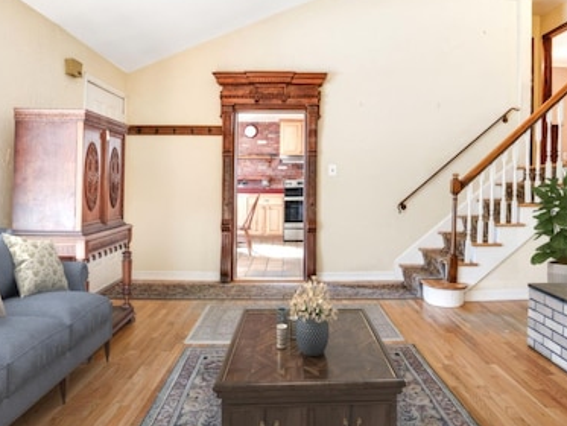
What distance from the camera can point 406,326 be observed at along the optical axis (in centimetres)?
378

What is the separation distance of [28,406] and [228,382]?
3.43 ft

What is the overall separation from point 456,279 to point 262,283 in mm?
2133

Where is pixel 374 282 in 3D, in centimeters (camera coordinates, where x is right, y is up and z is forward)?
(104, -77, 533)

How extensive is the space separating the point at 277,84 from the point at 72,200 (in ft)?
8.50

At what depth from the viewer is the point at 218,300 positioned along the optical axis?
474cm

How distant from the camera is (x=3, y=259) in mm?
2991

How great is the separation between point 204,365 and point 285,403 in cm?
137

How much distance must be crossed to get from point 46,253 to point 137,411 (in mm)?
1168

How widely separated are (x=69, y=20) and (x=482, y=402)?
4212 mm

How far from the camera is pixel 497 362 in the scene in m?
2.94

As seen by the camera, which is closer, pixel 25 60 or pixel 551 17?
pixel 25 60

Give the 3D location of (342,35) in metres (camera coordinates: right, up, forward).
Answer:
(0.69, 2.02, 5.28)

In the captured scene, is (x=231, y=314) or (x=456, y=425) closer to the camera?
(x=456, y=425)

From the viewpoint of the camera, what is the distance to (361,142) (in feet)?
17.5

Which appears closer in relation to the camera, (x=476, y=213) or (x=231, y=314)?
(x=231, y=314)

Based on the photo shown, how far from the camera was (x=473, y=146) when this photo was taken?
5219mm

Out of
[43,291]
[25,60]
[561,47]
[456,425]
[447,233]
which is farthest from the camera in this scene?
[561,47]

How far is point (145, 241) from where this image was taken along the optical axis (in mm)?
5759

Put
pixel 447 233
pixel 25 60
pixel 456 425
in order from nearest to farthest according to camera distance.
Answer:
1. pixel 456 425
2. pixel 25 60
3. pixel 447 233

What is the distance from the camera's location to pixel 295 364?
2018 millimetres

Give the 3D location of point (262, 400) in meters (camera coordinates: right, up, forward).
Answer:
(-0.07, -0.69, 1.85)

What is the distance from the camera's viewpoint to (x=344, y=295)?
479 cm
